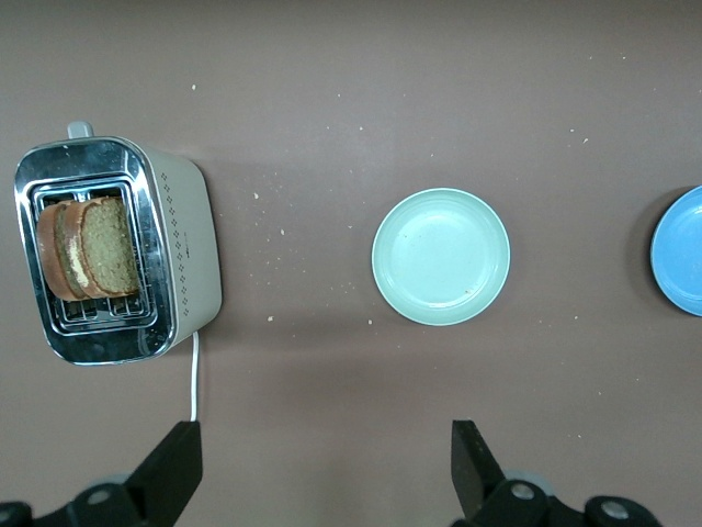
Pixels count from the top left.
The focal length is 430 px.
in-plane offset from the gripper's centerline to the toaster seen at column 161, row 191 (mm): left by 203, up by 120
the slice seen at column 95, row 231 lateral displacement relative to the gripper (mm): left by 253
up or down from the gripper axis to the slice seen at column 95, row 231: up
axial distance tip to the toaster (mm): 313
